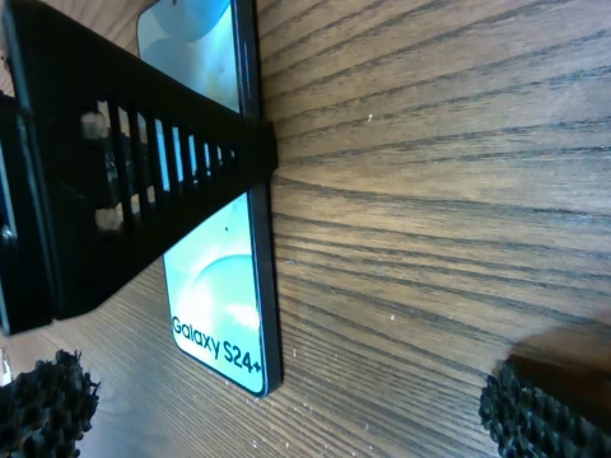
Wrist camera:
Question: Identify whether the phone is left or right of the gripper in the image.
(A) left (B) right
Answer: (A) left

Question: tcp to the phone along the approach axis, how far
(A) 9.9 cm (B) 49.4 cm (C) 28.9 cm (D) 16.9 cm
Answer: (A) 9.9 cm

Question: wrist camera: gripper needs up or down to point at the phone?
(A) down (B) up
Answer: (B) up

